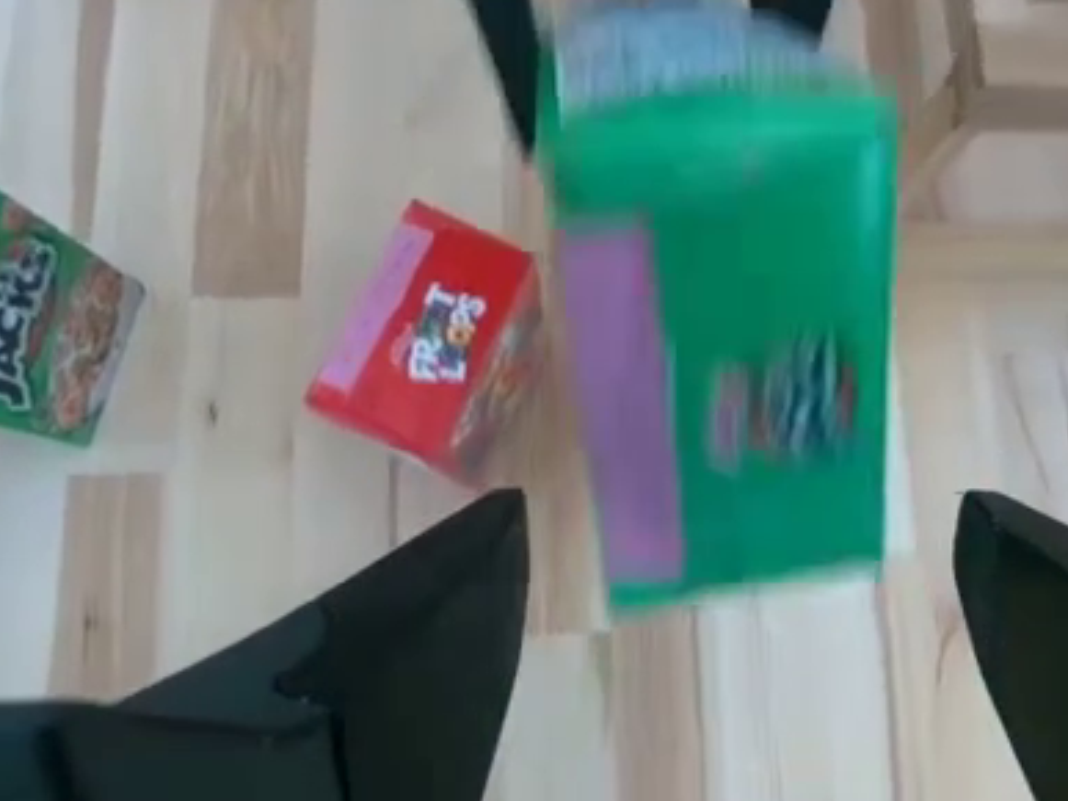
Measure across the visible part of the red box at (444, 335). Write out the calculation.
True size ≈ 7.0 cm
Edge pixels: (389, 443), (495, 236)
Size in pixels = √((495 − 389)² + (443 − 236)²) = 233 px
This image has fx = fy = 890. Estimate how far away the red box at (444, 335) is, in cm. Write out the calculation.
Distance from the camera = focal length × true size ÷ size in pixels = 890 × 7.0 ÷ 233 = 26.7 cm
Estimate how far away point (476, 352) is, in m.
0.267
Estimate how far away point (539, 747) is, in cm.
35.5
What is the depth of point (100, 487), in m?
0.363
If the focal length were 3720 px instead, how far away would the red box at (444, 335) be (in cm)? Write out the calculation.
Distance from the camera = focal length × true size ÷ size in pixels = 3720 × 7.0 ÷ 233 = 111.8 cm
